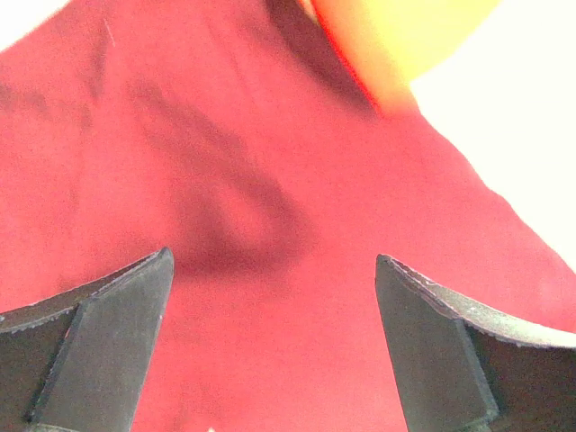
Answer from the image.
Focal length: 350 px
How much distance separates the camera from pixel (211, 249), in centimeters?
24.9

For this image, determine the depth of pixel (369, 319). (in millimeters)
318

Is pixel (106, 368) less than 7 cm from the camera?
no

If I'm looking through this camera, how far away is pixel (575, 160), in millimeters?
347

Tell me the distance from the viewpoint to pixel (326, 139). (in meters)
0.253

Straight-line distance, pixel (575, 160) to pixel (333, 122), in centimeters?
27.2

